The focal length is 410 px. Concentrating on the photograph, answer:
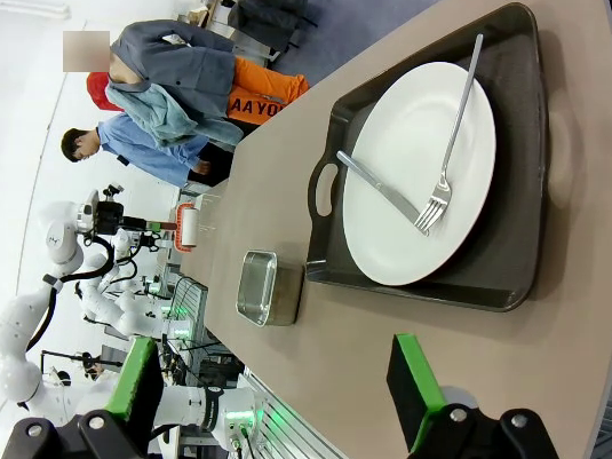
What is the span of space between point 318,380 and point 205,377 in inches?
70.64

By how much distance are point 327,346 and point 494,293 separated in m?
0.30

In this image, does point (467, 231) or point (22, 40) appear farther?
point (22, 40)

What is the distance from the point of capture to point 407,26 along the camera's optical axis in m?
0.54

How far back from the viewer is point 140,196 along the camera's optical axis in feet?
15.04

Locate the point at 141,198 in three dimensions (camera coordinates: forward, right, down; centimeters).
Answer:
(459.5, -192.7, -36.8)

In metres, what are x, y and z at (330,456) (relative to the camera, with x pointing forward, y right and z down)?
(0.747, 0.053, 0.453)

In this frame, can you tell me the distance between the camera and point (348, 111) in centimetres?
63.1

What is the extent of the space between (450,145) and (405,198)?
96mm

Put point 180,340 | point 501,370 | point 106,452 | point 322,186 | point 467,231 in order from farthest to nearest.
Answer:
1. point 180,340
2. point 322,186
3. point 467,231
4. point 501,370
5. point 106,452

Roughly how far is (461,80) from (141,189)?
15.325ft

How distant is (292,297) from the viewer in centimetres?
66.9

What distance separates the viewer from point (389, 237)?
1.561 ft

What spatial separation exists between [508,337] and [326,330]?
313 millimetres

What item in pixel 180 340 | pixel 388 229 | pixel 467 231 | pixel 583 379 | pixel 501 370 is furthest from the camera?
pixel 180 340

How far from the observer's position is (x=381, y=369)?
0.46m

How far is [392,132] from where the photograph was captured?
0.51 meters

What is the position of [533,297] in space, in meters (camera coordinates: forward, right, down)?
(0.302, 0.187, 0.054)

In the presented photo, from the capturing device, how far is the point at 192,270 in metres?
2.60

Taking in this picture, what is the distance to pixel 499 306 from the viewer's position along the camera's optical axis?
0.31m

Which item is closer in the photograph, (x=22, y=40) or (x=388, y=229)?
(x=388, y=229)

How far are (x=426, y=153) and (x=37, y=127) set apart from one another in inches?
186.45

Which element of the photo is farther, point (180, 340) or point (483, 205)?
point (180, 340)
